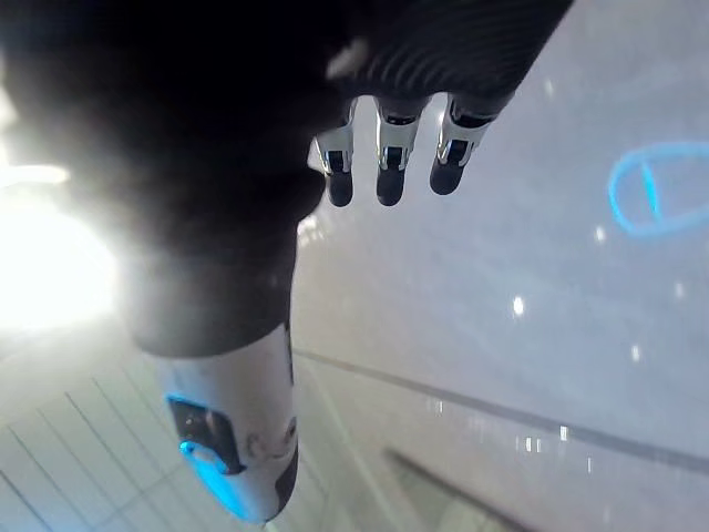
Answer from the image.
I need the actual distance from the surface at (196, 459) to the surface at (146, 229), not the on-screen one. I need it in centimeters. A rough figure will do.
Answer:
7 cm
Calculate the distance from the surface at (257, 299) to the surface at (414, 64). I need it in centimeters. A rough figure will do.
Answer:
6 cm
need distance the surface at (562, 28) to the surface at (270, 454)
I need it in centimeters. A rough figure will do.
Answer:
25 cm
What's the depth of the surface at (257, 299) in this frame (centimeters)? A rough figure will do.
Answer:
7 cm
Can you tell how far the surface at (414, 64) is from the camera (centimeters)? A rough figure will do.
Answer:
6 cm
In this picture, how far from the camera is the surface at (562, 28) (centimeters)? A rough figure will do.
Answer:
18 cm
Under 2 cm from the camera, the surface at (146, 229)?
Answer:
no
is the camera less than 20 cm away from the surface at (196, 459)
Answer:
yes
